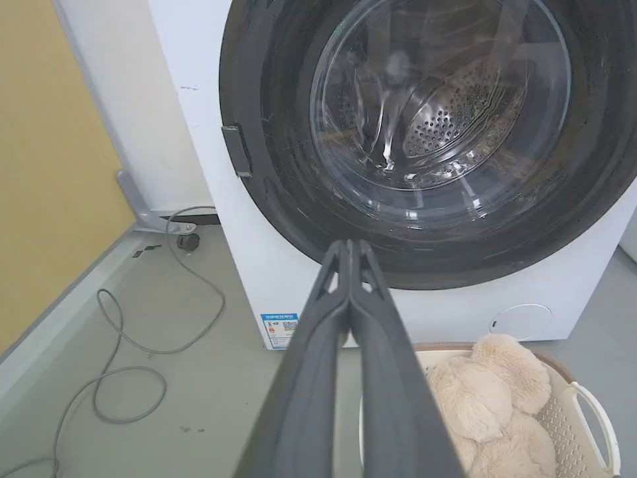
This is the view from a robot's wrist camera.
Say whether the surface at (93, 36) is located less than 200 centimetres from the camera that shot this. yes
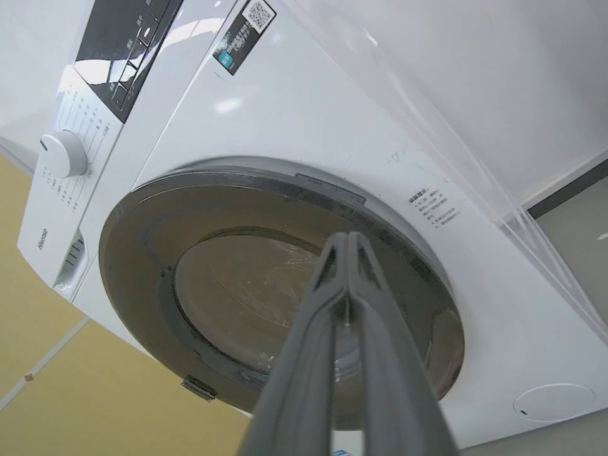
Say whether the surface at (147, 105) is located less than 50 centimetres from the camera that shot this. yes
